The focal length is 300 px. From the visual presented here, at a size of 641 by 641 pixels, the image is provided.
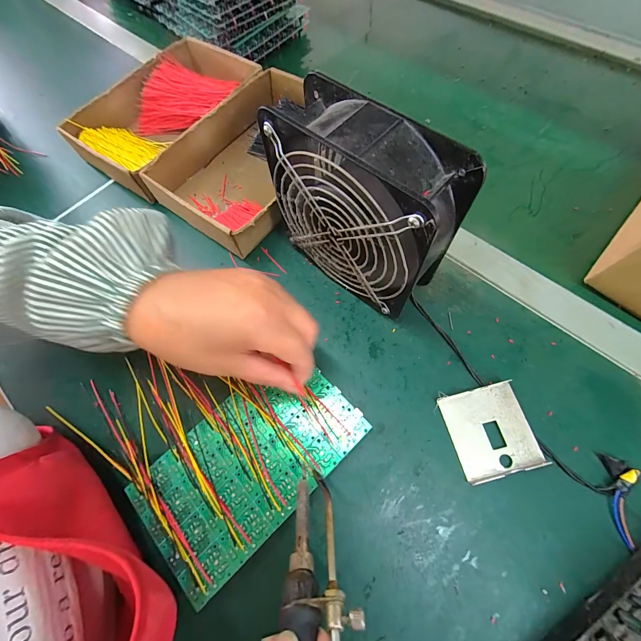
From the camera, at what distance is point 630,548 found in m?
0.223

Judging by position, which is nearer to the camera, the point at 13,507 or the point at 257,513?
the point at 13,507

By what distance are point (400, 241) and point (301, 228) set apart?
11.8 centimetres

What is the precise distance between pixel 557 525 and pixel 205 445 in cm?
28.1

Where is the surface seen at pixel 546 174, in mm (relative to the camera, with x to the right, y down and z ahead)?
(281, -182, 379)

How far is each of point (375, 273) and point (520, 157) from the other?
0.314m

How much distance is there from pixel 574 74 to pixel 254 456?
0.685 m

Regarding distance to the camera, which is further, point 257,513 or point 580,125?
point 580,125

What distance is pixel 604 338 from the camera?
28.4cm

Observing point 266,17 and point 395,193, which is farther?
point 266,17

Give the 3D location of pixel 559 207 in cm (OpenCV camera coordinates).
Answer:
(28.1, -13.3, 35.8)

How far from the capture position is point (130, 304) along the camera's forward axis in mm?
173

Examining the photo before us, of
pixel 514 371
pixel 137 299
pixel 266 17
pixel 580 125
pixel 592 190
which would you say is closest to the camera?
pixel 137 299

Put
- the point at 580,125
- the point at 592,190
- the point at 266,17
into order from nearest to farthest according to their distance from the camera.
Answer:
the point at 592,190, the point at 580,125, the point at 266,17

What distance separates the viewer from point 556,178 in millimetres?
375

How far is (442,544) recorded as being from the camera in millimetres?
230

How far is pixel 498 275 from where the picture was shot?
1.032ft

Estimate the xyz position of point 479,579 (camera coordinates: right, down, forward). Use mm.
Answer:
(115, 188, 221)

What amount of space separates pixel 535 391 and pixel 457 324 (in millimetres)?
85

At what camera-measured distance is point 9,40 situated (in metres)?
0.734

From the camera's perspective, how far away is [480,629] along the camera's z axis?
0.692 feet

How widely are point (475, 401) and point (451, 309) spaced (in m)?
0.090

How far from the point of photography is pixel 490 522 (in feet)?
0.770
